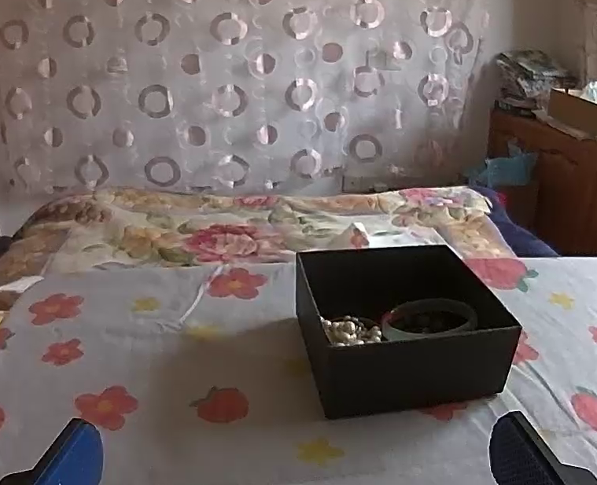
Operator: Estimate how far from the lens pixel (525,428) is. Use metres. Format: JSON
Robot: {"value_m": 0.093}
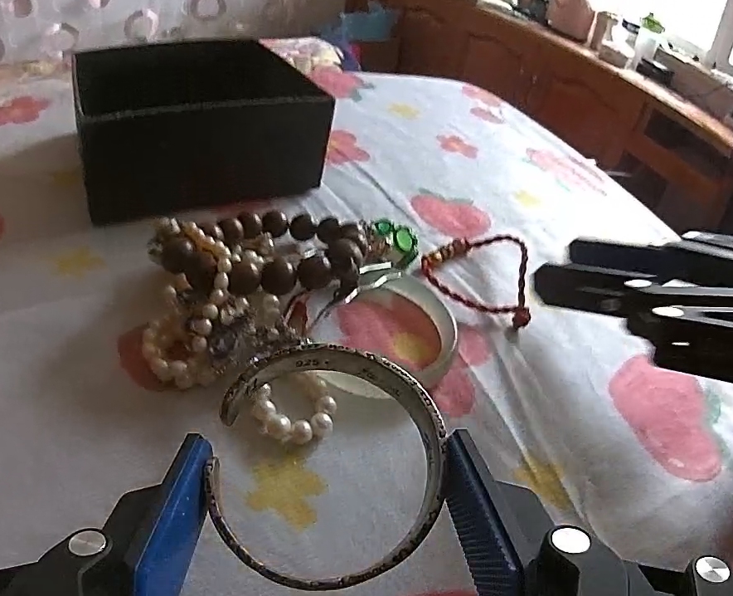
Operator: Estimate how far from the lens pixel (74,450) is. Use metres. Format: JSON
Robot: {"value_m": 0.140}
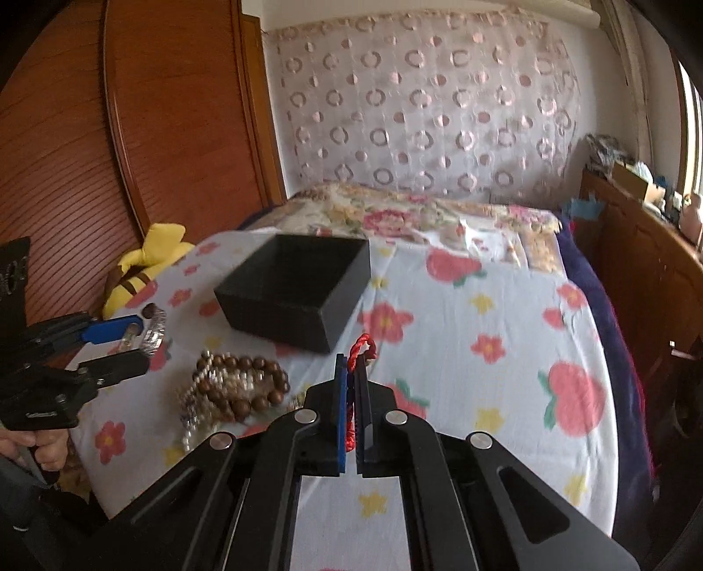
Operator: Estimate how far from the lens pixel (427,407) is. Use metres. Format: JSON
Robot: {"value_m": 0.195}
